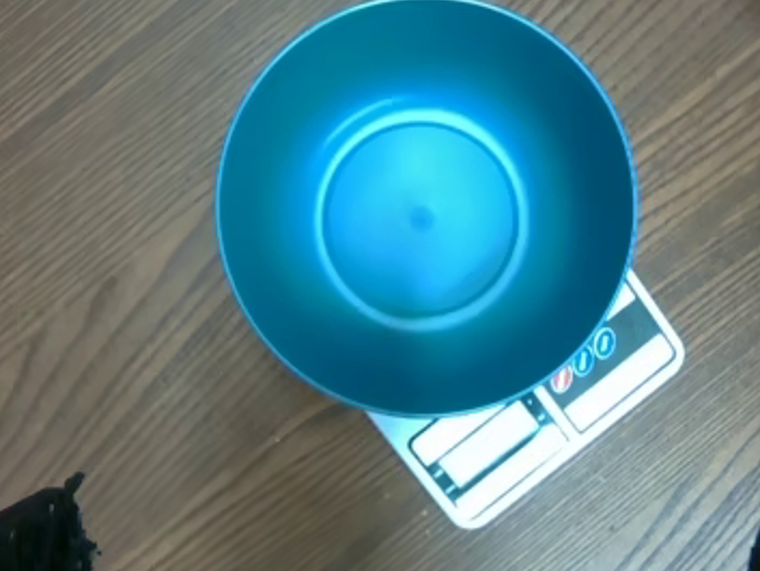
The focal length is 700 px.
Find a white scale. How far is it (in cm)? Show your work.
Pixel: (481, 455)
Endpoints: (415, 476), (672, 334)
Apparent span = sqrt((672 - 415)^2 + (476 - 334)^2) = 294 px
Physical span: about 15.3 cm
Depth = focal length * physical span / apparent span = 700 * 15.3 / 294 = 36.4 cm
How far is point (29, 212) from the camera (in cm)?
36.6
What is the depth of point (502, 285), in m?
0.340
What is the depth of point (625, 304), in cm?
36.4
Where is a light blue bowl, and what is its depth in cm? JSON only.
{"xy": [429, 182], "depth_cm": 34.1}
